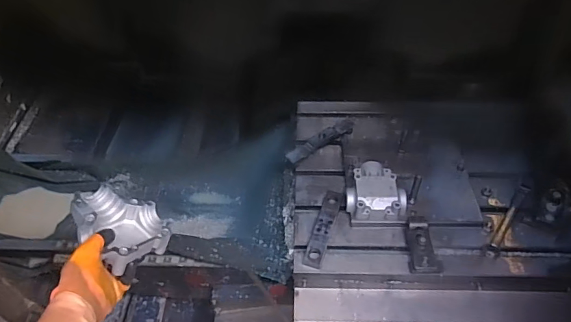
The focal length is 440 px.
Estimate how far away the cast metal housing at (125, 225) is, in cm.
69.8
